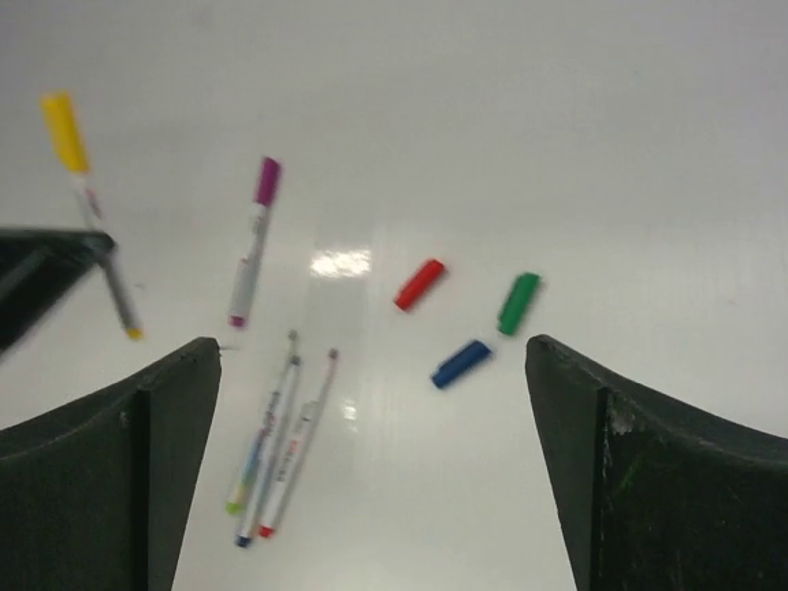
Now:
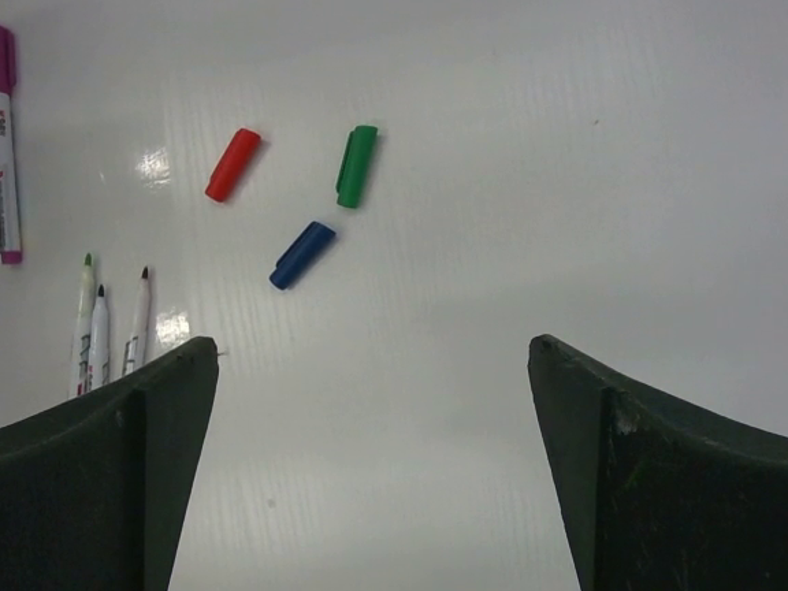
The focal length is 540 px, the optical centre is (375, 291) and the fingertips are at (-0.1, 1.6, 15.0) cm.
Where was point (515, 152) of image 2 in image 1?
[655, 315]
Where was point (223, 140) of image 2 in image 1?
[414, 264]
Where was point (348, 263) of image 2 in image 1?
[497, 378]
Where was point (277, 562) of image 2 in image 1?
out of view
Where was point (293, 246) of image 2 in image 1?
[456, 356]
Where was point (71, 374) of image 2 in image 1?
[258, 419]
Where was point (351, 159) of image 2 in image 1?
[514, 297]
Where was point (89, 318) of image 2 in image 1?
[281, 379]
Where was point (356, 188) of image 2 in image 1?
[514, 320]
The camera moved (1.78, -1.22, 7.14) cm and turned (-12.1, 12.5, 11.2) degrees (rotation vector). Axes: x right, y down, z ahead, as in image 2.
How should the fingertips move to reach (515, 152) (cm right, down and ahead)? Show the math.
In image 1: (655, 315)
Lens distortion: small
With the camera's turn undone = (655, 315) rotated by (12.1, -12.5, -11.2) degrees = (512, 162)
Disparity in y = 162 - 152 = 10 px
Pixels from centre = 162 - 291 = -129 px
Depth = (focal length · move down - pixels from centre · move ahead) / disparity = (540 · (-1.22) - (-129) · 7.14) / 10 = (-658.8 - (-921.06)) / 10 = 262.26 / 10 = 26.2 cm
Right of the camera = (x - centre x) · depth / focal length = (515 - 375) · 26.2 / 540 = 6.8 cm
Down from the camera = (y - centre y) · depth / focal length = (152 - 291) · 26.2 / 540 = -6.7 cm
From the fingertips = (right, down, depth) - fingertips = (6.8, -6.7, 26.2) - (-0.1, 1.6, 15.0) = (6.9, -8.3, 11.2) cm
Between the fingers? no
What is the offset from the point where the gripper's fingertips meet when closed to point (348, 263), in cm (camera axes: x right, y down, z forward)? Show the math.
In image 1: (497, 378)
Lens distortion: small
With the camera's turn undone = (497, 378) rotated by (12.1, -12.5, -11.2) degrees = (380, 250)
Disparity in x = 380 - 348 = 32 px
Pixels from centre = 380 - 375 = 5 px
Depth = (focal length · move right - pixels from centre · move ahead) / disparity = (540 · 1.78 - 5 · 7.14) / 32 = (961.2 - 35.7) / 32 = 925.5 / 32 = 28.9 cm
Right of the camera = (x - centre x) · depth / focal length = (348 - 375) · 28.9 / 540 = -1.4 cm
Down from the camera = (y - centre y) · depth / focal length = (263 - 291) · 28.9 / 540 = -1.5 cm
From the fingertips = (right, down, depth) - fingertips = (-1.4, -1.5, 28.9) - (-0.1, 1.6, 15.0) = (-1.3, -3.1, 13.9) cm
Between the fingers? no
